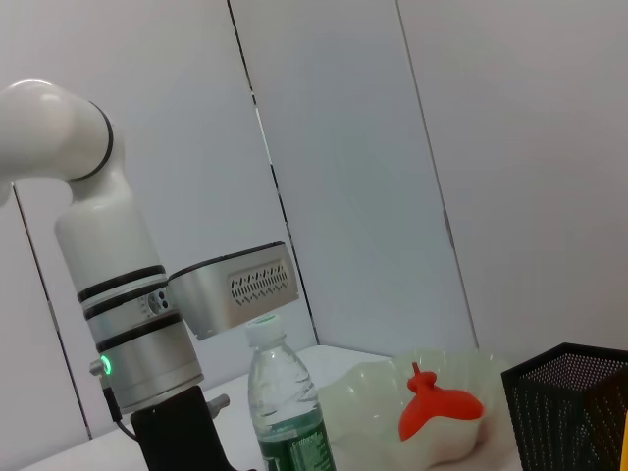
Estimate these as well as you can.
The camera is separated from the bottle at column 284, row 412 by 19.7 inches.
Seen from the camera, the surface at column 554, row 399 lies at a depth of 15.8 inches.
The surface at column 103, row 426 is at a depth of 35.6 inches.
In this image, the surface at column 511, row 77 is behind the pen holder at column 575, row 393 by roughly 8.0 inches.
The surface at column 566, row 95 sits 21.4 inches from the camera.
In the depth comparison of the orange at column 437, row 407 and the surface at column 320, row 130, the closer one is the orange at column 437, row 407.
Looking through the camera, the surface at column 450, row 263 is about 29.0 inches away.
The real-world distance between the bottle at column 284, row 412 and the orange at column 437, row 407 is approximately 5.8 inches.
